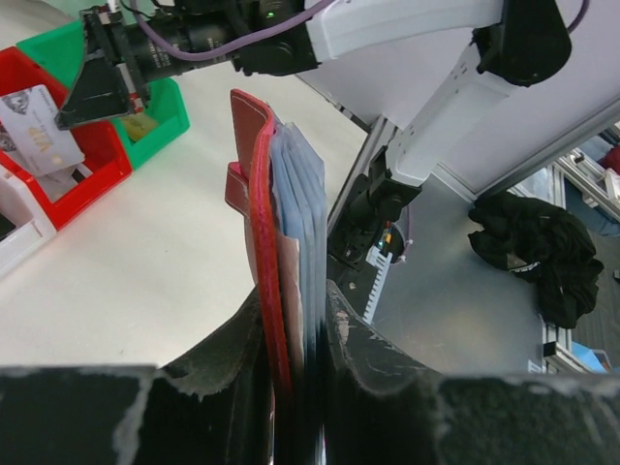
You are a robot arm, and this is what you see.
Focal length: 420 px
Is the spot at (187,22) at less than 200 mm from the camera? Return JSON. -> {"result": false}
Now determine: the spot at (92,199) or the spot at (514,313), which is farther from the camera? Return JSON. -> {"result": "spot at (514,313)"}
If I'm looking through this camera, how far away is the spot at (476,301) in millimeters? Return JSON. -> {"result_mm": 787}
